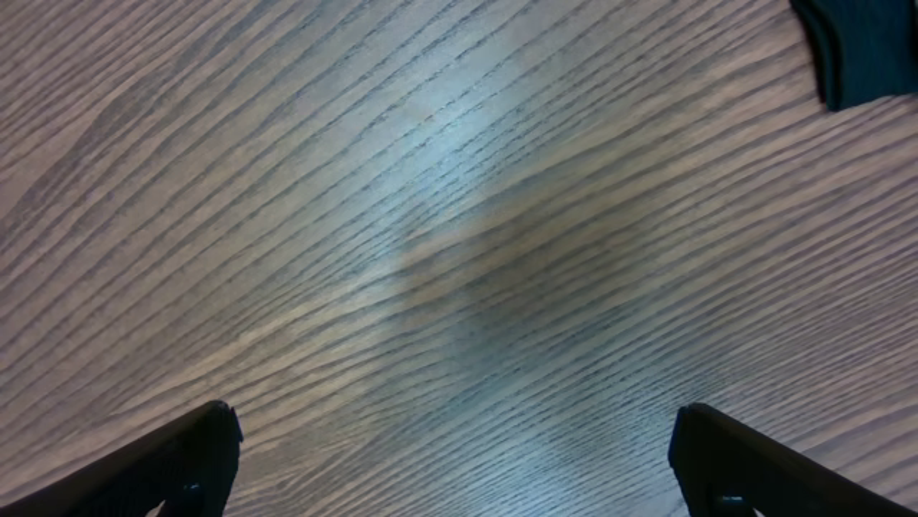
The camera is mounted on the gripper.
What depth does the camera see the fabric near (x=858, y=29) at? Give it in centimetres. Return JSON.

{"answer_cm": 17.1}

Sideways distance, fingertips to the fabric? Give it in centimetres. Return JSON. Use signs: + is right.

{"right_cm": 14.8}

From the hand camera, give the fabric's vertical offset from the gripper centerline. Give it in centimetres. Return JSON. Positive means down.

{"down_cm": -7.7}

